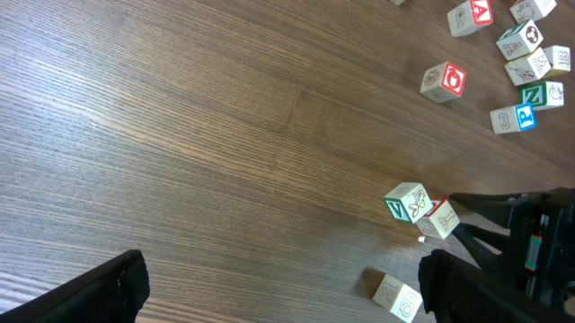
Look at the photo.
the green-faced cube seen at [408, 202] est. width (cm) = 4.0
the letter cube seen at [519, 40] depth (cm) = 34.8
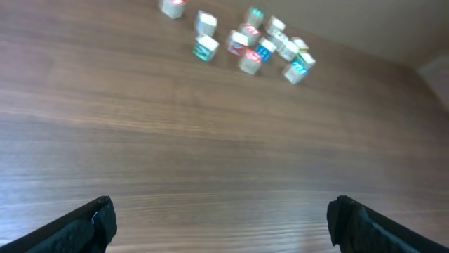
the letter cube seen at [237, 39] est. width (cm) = 4.3
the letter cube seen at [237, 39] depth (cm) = 44.6
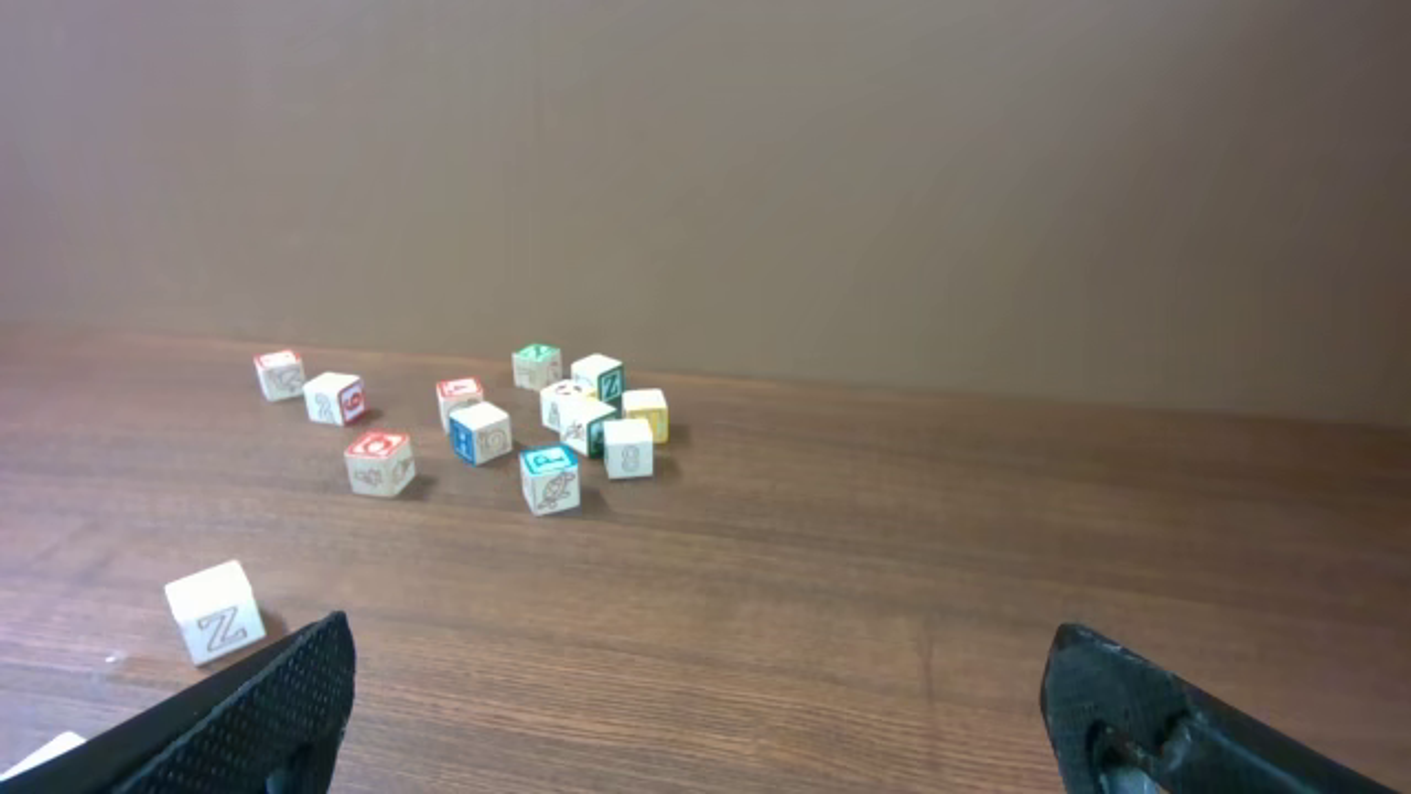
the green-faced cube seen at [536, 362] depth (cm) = 58.9
